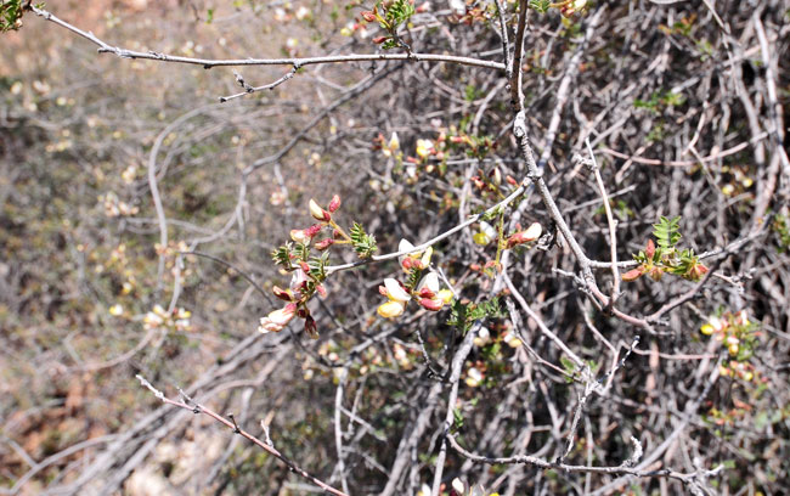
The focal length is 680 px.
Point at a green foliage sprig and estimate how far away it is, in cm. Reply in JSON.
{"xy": [666, 255], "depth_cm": 25.5}
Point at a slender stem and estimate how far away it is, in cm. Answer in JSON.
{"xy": [235, 63], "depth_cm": 20.6}
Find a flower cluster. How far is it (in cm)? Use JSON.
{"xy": [311, 265], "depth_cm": 24.4}
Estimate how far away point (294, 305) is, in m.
0.248
